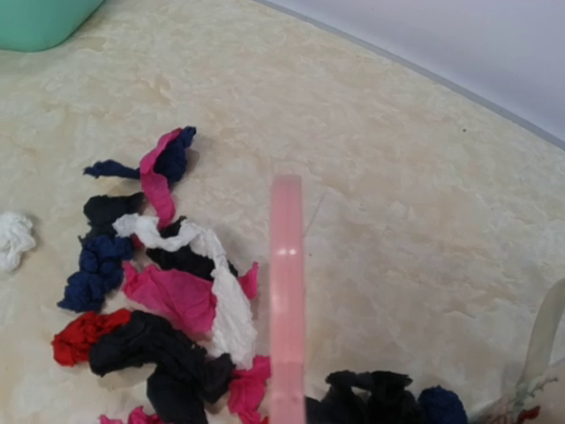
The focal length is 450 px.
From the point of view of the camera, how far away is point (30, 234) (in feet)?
1.06

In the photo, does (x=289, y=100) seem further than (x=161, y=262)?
Yes

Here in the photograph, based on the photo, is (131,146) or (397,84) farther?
(397,84)

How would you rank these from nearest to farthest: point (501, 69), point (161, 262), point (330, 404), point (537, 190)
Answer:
point (330, 404) → point (161, 262) → point (537, 190) → point (501, 69)

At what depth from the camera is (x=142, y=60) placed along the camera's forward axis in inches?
18.08

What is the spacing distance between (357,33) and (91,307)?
1.483 ft

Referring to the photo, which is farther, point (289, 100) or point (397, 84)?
point (397, 84)

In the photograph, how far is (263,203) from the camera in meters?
0.37

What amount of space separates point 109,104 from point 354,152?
0.24 m

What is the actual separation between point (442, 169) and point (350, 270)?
0.15 metres

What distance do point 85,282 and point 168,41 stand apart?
0.31 m

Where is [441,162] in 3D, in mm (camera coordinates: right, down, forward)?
(159, -49, 422)

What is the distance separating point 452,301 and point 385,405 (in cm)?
11.8

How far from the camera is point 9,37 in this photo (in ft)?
1.41

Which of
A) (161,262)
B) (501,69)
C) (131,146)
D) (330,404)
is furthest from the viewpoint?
(501,69)

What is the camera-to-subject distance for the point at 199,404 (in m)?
0.26

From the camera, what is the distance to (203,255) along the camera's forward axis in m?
0.30

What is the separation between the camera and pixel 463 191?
1.325 feet

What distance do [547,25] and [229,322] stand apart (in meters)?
0.44

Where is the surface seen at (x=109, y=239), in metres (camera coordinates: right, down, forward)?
(-0.123, 0.020, 0.315)

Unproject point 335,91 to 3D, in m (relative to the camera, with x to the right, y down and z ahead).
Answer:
(0.060, -0.127, 0.463)

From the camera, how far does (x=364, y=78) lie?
48.2 cm

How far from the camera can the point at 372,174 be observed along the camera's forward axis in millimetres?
401
